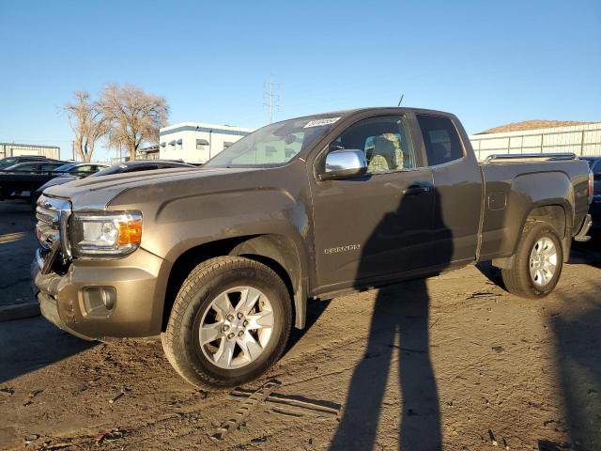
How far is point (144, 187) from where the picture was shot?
2.85 metres

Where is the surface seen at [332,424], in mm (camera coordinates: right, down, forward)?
(188, 1150, 2627)

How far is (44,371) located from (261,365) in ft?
5.41

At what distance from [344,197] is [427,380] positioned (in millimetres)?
1436

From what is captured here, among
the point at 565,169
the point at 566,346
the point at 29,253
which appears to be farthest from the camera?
the point at 29,253

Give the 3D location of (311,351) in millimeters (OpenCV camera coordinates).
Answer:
(88, 1026, 3686)

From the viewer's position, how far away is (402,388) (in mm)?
3025

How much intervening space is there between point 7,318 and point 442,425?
13.6 ft

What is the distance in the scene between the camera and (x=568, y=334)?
3.97 m

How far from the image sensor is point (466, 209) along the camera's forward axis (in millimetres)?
4281

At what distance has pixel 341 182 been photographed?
11.5ft

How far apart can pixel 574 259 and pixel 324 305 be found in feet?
15.5

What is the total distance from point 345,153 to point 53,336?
305cm

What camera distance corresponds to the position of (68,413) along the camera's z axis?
9.18 feet

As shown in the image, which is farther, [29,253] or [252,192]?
[29,253]

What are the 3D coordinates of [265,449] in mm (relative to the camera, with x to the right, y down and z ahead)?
(-187, 1190, 2410)

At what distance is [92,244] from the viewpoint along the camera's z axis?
279cm

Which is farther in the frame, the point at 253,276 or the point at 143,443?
the point at 253,276

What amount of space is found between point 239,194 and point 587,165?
4.50 m

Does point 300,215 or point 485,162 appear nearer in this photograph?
point 300,215

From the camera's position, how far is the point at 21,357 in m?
3.62

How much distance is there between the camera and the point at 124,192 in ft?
9.18

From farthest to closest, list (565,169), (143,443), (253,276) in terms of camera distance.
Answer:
(565,169)
(253,276)
(143,443)
